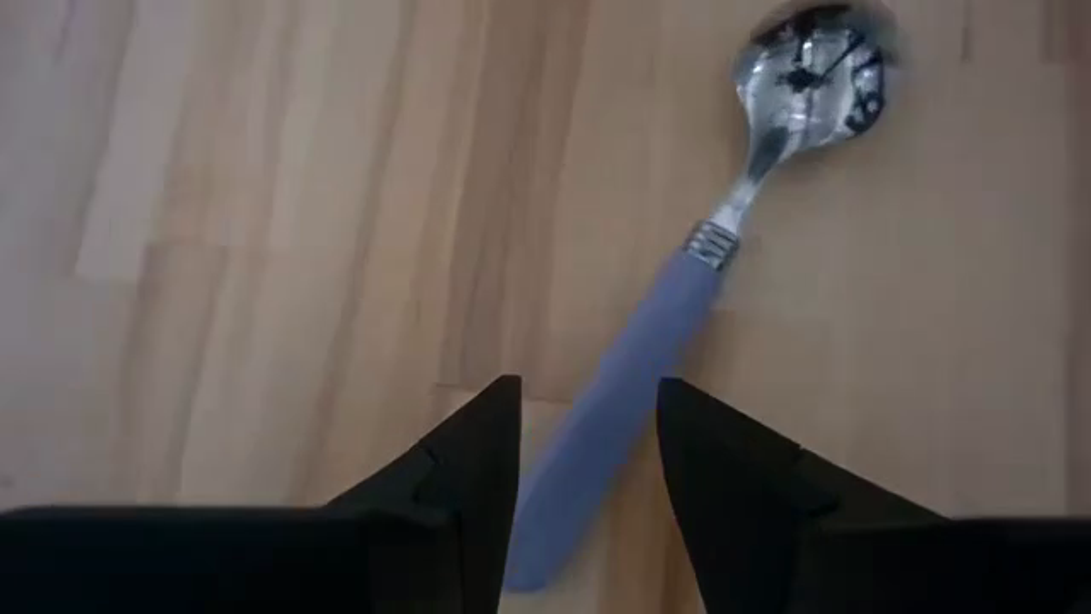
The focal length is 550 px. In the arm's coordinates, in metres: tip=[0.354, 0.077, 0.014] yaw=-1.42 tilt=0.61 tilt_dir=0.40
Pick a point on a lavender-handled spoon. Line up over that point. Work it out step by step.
Lavender-handled spoon: at (682, 323)
Spot straight below the gripper: (606, 413)
Offset right in the image ~ 0.018 m
Offset up in the image ~ 0.020 m
Image right, in the arm's axes = (cos(yaw), sin(yaw)) = (cos(-1.42), sin(-1.42)) = (0.150, -0.989)
Image up, in the arm's axes = (-sin(yaw), cos(yaw)) = (0.989, 0.150)
Move = offset right * image right + offset up * image up = 0.018 * (0.150, -0.989) + 0.020 * (0.989, 0.150) = (0.022, -0.015) m
Target = tip + move = (0.354, 0.077) + (0.022, -0.015) = (0.376, 0.062) m
Length of the move = sqrt(0.022**2 + (-0.015)**2) = 0.027 m
Lined up before the move (within 0.02 m)? 0.027 >= 0.02, so no
